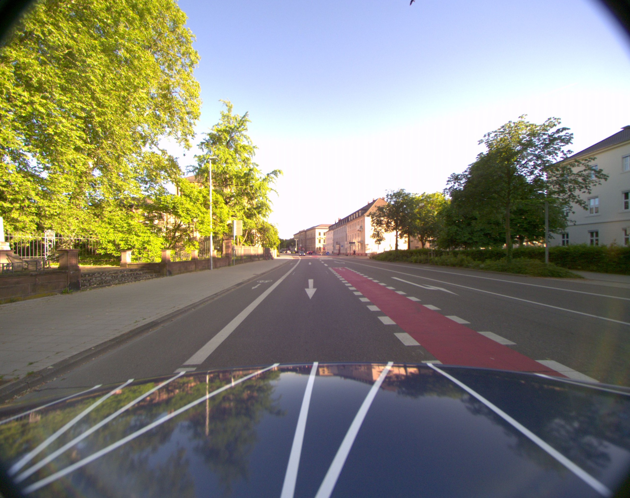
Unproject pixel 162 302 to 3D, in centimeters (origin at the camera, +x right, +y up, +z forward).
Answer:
(-485, -161, 697)

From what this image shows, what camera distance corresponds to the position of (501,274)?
1435 centimetres

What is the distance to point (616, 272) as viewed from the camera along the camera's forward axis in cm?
1344

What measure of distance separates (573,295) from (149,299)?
1449 centimetres

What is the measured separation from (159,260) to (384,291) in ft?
48.2

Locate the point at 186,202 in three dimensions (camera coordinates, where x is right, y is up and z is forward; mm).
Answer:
(-9394, 3527, 15983)

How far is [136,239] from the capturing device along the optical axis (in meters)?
14.6

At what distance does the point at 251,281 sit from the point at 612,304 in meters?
13.5

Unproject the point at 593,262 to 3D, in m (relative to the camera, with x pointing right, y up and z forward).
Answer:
(18.06, -0.71, 14.39)

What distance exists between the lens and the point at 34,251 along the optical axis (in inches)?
1148

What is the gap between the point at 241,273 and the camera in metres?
15.9

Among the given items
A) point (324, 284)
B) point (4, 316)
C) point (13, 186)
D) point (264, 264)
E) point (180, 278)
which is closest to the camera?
point (4, 316)

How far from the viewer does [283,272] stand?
17017 mm

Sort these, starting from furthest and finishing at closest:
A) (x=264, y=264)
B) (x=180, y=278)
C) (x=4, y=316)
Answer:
(x=264, y=264) > (x=180, y=278) > (x=4, y=316)

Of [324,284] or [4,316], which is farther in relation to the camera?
[324,284]

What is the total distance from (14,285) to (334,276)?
12.3 m

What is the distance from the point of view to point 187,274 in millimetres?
14176

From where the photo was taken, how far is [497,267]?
50.1 ft

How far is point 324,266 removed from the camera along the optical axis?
22.3 meters

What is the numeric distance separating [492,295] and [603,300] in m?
2.94

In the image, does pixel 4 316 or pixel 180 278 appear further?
pixel 180 278

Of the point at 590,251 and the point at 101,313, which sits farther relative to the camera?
the point at 590,251

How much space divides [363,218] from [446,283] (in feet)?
173
